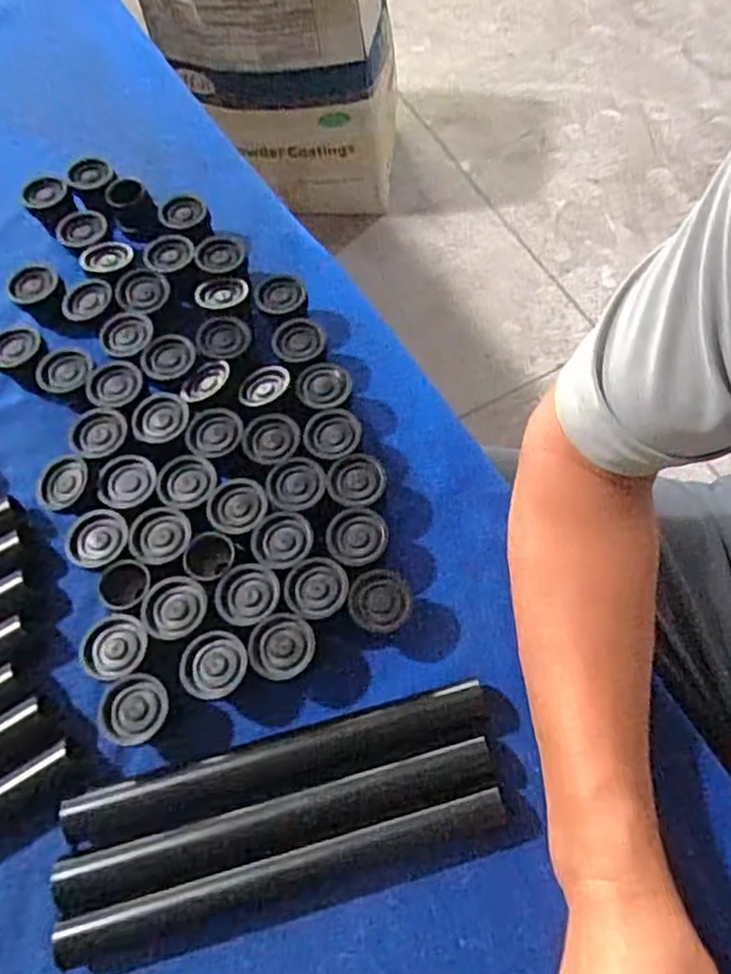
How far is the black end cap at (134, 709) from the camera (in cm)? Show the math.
Endpoints: (134, 674), (134, 746)
Real span ≈ 3.9 cm
Apparent span = 746 − 674 = 72 px
Focal length ≈ 690 px
Distance = focal length × real span ÷ apparent span = 690 × 3.9 ÷ 72 = 37.4 cm
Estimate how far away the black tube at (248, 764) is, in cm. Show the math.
Endpoints: (64, 830), (486, 704)
Real span ≈ 23.5 cm
Apparent span = √((486 − 64)² + (830 − 704)²) = 440 px
Distance = focal length × real span ÷ apparent span = 690 × 23.5 ÷ 440 = 36.9 cm
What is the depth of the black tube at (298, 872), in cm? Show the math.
Endpoints: (53, 949), (502, 801)
Real span ≈ 23.9 cm
Apparent span = √((502 − 53)² + (949 − 801)²) = 473 px
Distance = focal length × real span ÷ apparent span = 690 × 23.9 ÷ 473 = 34.9 cm
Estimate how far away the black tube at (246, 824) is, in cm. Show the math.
Endpoints: (54, 894), (492, 762)
Real span ≈ 23.4 cm
Apparent span = √((492 − 54)² + (894 − 762)²) = 457 px
Distance = focal length × real span ÷ apparent span = 690 × 23.4 ÷ 457 = 35.3 cm
